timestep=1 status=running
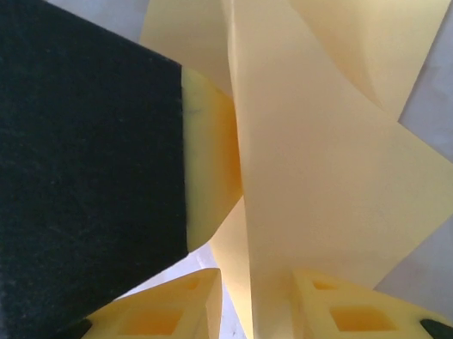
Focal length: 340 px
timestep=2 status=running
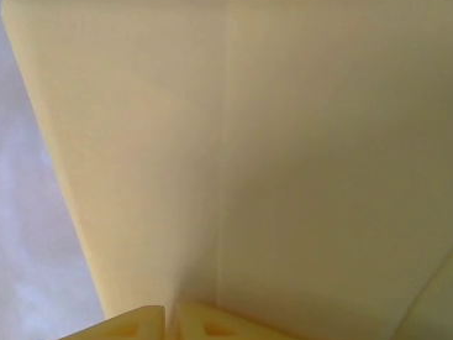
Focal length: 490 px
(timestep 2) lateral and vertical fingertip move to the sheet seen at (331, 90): 0.022 metres right / 0.049 metres up
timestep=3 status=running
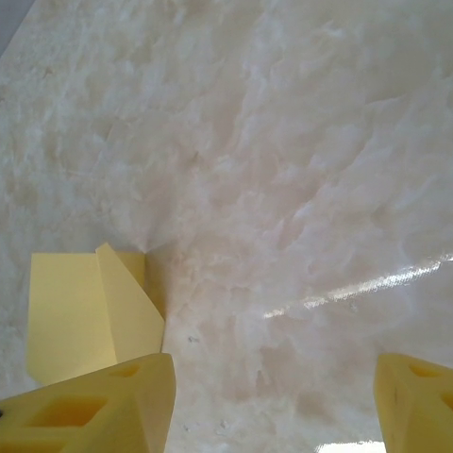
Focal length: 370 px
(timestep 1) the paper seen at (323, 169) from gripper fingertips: 0.037 metres
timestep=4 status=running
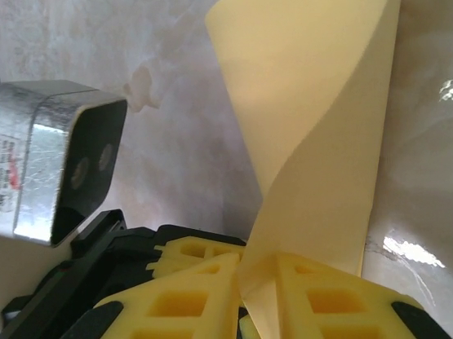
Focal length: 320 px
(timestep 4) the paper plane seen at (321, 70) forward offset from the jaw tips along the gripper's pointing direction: 0.040 metres
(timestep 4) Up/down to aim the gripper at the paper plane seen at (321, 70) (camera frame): Up
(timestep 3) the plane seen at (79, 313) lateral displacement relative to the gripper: 0.152 metres left
